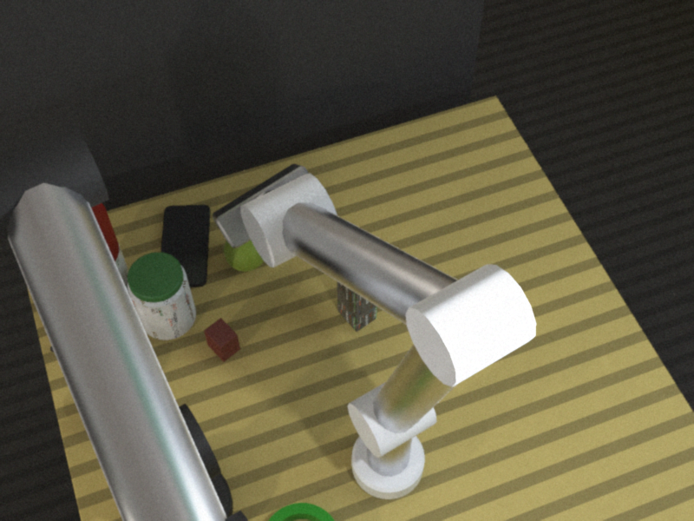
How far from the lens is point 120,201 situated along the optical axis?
1749 mm

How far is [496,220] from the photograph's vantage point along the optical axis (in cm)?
157.4

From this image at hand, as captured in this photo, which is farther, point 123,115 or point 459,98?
point 459,98

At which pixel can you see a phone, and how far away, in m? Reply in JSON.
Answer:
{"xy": [188, 240], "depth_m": 1.546}

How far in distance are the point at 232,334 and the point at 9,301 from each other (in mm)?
1040

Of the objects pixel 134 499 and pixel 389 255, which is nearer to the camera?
pixel 134 499

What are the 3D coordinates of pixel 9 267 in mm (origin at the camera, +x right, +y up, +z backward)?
(-811, -16, -2290)

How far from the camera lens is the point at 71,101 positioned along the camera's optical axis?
59.51 inches

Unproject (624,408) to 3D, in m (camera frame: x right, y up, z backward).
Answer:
(0.404, -0.216, -1.391)

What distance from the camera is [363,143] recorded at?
1.664 meters

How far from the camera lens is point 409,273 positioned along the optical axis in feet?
2.846

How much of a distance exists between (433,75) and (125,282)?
0.726m

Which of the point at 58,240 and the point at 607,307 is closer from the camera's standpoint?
the point at 58,240

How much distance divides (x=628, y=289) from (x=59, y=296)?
173.1 cm

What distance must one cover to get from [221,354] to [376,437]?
13.89 inches

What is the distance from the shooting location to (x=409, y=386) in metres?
0.971

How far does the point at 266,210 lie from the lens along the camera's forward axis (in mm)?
1023

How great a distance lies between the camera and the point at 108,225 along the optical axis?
129.8 cm
